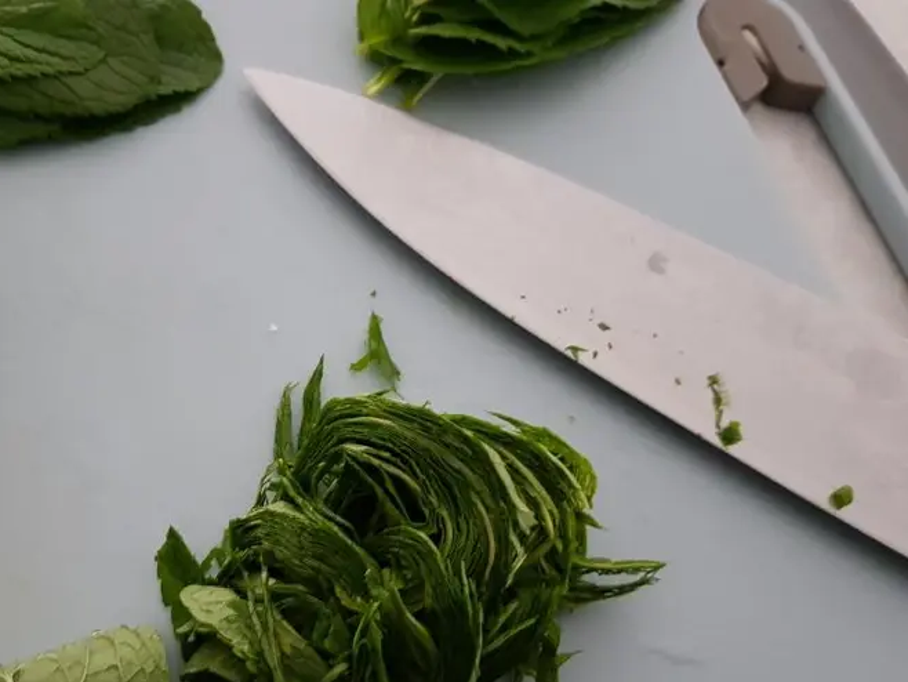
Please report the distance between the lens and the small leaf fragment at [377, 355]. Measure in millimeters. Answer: Approx. 274 millimeters
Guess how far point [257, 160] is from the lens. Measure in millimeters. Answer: Approx. 290 millimeters
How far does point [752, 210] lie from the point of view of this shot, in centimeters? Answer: Approx. 28.7 centimeters
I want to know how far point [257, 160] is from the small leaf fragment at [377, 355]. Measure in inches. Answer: Approx. 1.7 inches
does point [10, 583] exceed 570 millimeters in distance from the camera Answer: No
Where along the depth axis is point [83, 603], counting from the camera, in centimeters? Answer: Approx. 25.9 centimeters
